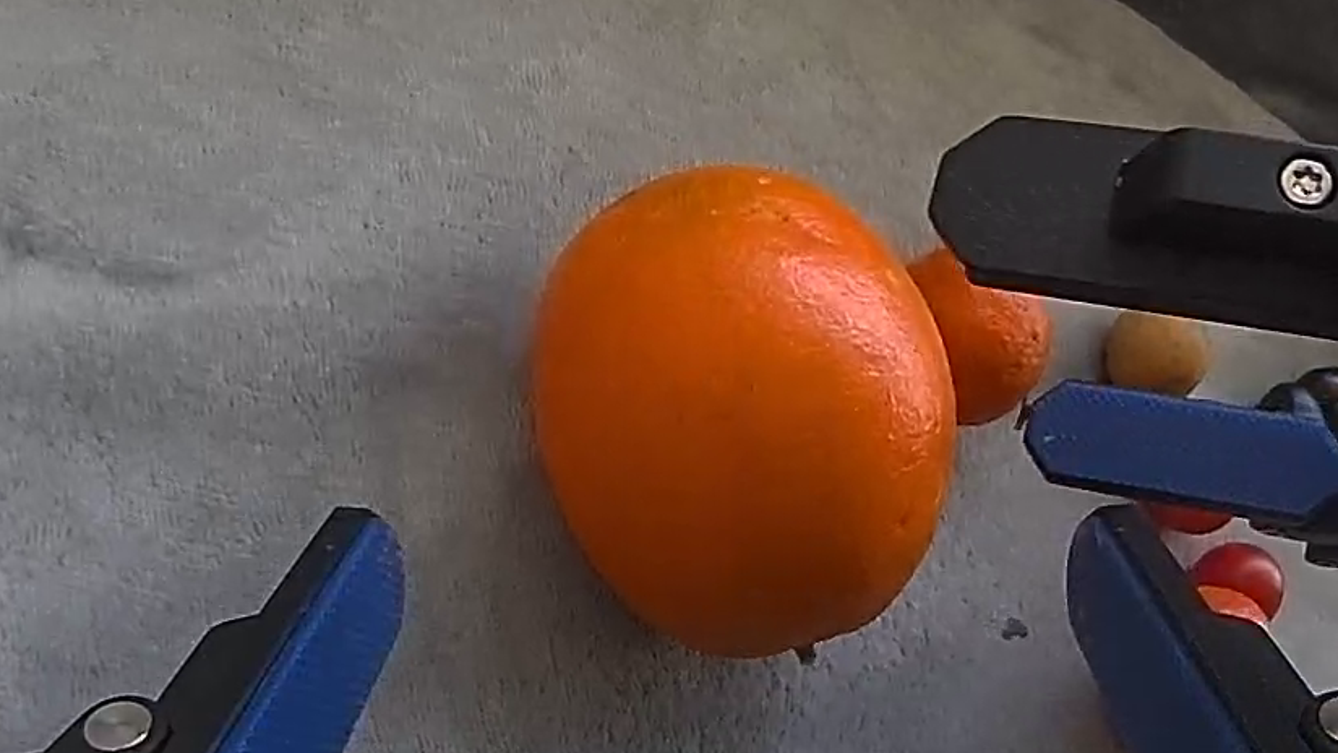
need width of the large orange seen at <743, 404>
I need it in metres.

Looks like 0.059 metres.

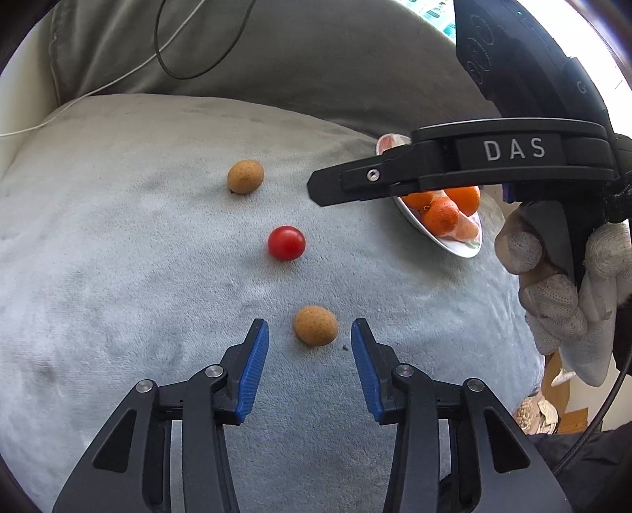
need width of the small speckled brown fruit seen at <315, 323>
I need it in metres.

Looks like 0.028 metres.

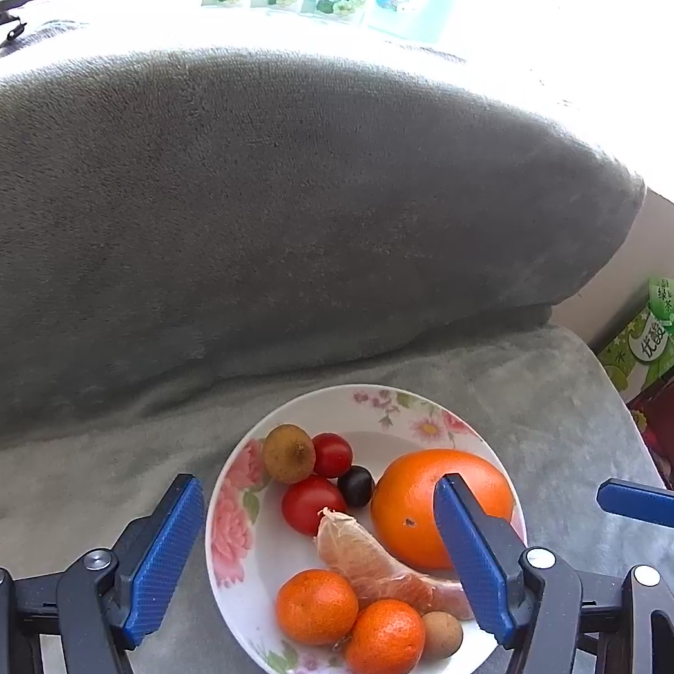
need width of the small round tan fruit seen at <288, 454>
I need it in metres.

Looks like 0.025 metres.

